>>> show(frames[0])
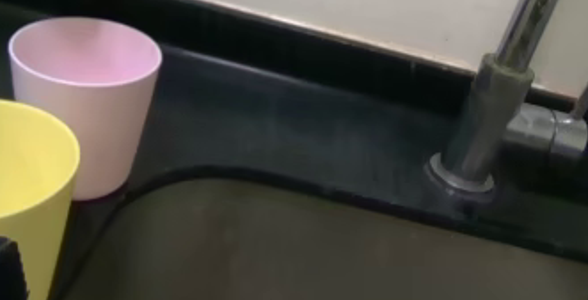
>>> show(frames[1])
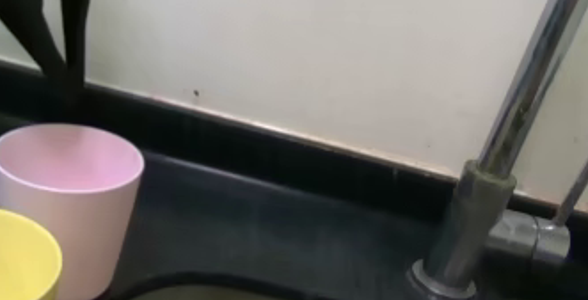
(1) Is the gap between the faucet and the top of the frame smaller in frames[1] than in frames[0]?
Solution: No.
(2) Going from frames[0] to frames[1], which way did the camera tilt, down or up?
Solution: Up.
